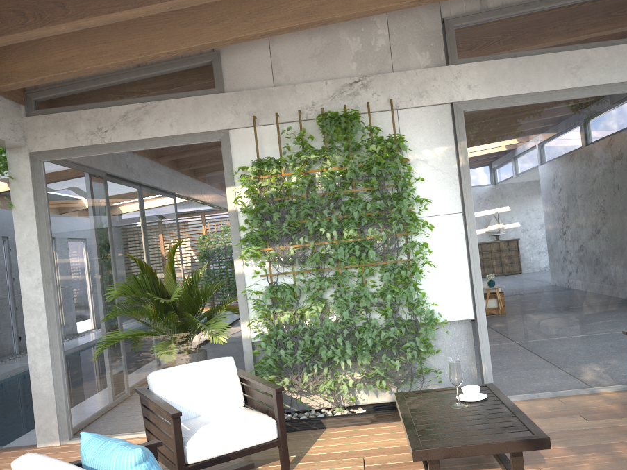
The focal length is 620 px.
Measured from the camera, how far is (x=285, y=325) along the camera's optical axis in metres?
5.32

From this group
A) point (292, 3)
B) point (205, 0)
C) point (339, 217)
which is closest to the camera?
point (205, 0)

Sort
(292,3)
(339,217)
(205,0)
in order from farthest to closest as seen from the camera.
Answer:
1. (339,217)
2. (292,3)
3. (205,0)

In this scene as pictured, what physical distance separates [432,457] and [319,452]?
1557 mm

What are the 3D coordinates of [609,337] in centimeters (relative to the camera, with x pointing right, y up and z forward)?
(258, -89, 532)

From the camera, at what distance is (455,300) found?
17.7 ft

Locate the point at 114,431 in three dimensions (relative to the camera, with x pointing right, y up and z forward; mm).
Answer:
(-1802, -1778, 5568)

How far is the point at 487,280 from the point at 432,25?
229 cm

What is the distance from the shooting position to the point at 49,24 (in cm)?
419

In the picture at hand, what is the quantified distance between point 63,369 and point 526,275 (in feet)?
13.9

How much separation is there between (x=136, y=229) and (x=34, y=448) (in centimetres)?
216

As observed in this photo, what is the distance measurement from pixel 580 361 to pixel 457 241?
4.91 feet

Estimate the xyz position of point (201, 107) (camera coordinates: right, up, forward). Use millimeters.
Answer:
(-1001, 1136, 5515)

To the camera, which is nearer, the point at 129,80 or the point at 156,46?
the point at 156,46

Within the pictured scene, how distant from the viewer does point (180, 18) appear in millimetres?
5033

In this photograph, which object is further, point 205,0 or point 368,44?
point 368,44

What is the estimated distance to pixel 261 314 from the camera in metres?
5.28

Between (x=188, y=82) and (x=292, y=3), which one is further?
(x=188, y=82)

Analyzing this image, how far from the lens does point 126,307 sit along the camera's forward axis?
5581 millimetres

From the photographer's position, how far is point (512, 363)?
537cm

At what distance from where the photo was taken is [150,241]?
558 centimetres

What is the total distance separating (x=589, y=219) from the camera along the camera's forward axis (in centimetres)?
535

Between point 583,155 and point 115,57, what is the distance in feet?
13.3
